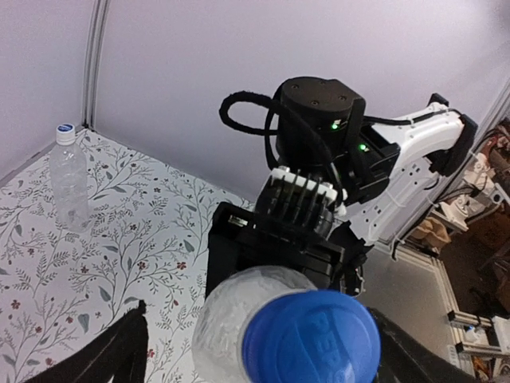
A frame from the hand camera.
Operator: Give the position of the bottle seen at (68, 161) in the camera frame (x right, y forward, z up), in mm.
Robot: (-285, 353, 41)
